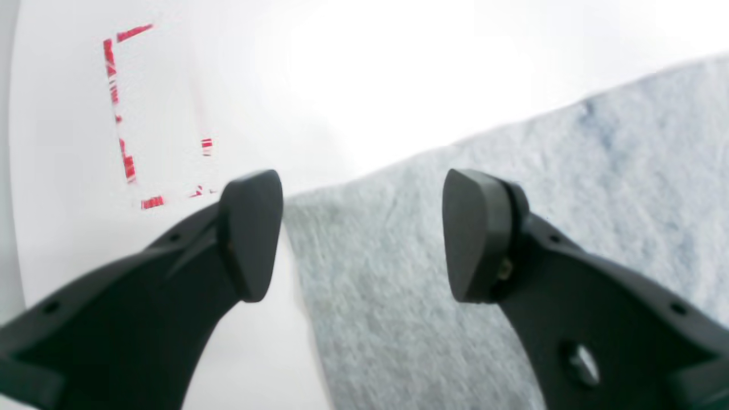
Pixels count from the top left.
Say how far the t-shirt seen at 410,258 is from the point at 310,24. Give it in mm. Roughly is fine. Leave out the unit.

194

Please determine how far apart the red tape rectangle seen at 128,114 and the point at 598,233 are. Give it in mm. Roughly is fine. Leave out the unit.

381

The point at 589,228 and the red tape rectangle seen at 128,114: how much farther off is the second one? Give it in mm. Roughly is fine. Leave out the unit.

85

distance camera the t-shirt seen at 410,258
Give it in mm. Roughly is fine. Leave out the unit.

213

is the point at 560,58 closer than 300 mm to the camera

Yes.

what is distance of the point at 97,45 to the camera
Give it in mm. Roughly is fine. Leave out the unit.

288

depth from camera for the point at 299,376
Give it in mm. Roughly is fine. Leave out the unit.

227

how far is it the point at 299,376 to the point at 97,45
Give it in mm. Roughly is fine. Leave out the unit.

352

